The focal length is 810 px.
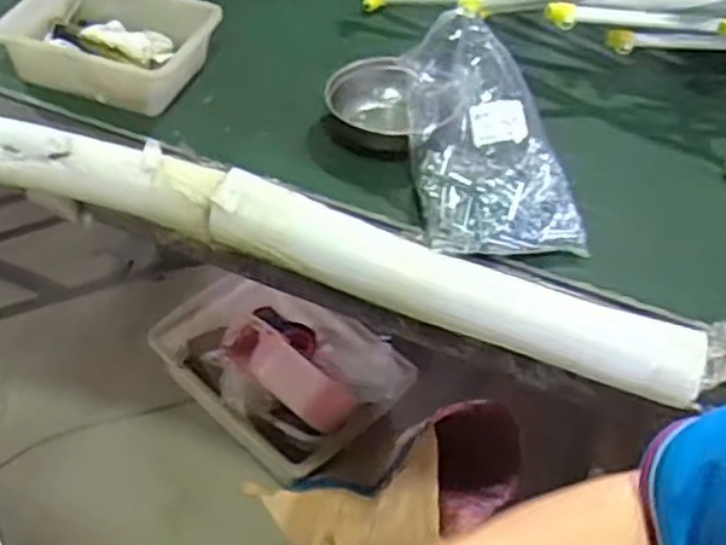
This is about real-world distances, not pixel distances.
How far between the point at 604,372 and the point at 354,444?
0.893 meters

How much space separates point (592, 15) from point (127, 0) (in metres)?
0.584

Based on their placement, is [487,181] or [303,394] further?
[303,394]

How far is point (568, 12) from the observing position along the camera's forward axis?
41.74 inches

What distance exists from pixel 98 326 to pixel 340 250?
1431 millimetres

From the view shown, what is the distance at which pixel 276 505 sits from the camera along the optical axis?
1.597 metres

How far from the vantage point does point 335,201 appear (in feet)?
2.956

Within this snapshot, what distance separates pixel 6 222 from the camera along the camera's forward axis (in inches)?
76.68

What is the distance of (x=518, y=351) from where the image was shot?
0.824 m

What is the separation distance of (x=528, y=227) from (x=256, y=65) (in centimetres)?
47.2

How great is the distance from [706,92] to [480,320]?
1.894 ft

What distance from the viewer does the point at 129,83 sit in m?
0.944

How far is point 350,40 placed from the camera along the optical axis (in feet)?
3.970

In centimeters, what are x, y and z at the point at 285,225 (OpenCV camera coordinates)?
(-8.3, -4.9, 85.6)

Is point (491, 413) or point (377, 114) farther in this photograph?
point (491, 413)

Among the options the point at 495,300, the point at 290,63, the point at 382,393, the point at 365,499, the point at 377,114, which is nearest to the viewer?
the point at 495,300

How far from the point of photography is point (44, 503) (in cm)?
145.7

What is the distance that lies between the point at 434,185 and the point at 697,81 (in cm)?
51.9

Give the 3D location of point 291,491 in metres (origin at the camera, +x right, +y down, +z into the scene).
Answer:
(-0.141, 0.429, 1.580)

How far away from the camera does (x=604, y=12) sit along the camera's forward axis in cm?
108.4

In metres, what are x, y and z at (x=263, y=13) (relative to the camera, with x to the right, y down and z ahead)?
(-0.146, -0.375, 1.188)

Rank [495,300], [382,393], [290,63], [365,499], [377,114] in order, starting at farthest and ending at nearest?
[382,393]
[365,499]
[290,63]
[377,114]
[495,300]

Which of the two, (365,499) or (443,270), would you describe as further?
(365,499)
